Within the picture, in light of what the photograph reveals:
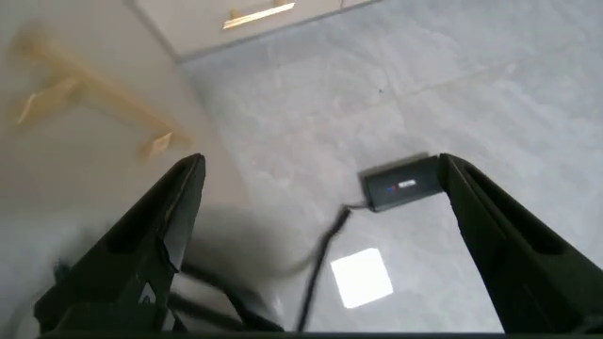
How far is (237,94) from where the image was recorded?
0.82 metres

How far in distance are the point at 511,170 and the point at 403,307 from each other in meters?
0.45

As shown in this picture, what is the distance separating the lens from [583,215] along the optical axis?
30.56 inches

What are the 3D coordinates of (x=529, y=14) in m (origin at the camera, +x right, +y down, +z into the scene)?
(0.648, -0.436, 0.859)

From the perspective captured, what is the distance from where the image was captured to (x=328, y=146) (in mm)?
821

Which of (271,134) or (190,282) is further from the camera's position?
(271,134)

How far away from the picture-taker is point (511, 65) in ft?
2.75

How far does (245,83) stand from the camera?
82.5 cm

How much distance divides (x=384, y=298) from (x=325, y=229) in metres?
0.23

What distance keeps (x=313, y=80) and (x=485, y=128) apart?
18.75 inches

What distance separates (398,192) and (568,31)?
683 millimetres

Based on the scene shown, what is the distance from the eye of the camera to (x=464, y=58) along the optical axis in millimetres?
843

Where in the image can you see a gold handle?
[89,94]

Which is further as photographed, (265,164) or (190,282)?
(265,164)

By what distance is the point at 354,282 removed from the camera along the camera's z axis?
0.79 metres

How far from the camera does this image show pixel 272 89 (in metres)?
0.83

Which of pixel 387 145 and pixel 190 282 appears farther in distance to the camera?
pixel 387 145

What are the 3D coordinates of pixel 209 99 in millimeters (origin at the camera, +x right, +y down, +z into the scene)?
(-237, -183, 809)
